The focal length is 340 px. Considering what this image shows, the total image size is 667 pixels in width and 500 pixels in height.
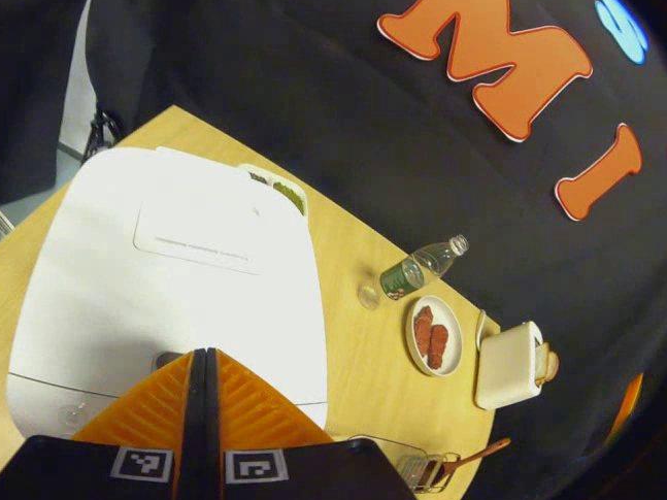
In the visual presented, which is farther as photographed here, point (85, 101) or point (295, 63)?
point (85, 101)

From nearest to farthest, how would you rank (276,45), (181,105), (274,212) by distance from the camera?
(274,212) < (276,45) < (181,105)

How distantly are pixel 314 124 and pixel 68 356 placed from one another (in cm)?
62.4

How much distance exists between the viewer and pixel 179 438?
0.071 m

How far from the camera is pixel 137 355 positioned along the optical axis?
5.94 inches

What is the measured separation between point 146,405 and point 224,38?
2.321 feet

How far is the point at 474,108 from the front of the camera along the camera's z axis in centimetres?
52.1

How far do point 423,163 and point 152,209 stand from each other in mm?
549

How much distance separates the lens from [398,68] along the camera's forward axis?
1.660 ft

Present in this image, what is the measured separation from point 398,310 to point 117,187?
58.0 centimetres

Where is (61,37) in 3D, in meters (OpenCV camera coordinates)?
(-0.598, -0.604, 0.432)

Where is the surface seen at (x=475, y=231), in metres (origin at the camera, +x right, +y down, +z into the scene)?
(0.334, -0.038, 0.712)

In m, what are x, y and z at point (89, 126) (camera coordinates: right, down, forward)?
(-0.769, -0.469, 0.785)

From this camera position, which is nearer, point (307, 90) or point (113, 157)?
point (113, 157)

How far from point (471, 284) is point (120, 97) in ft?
3.691

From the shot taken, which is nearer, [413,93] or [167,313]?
[167,313]

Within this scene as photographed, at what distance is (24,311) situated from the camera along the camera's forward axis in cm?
11.5

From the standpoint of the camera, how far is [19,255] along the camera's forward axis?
0.871 ft

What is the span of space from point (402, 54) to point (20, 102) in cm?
90.2

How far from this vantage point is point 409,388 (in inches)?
22.47

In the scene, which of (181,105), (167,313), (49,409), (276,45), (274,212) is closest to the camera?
(49,409)

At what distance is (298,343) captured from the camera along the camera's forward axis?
0.769ft

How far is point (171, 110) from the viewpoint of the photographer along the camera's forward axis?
0.586 m
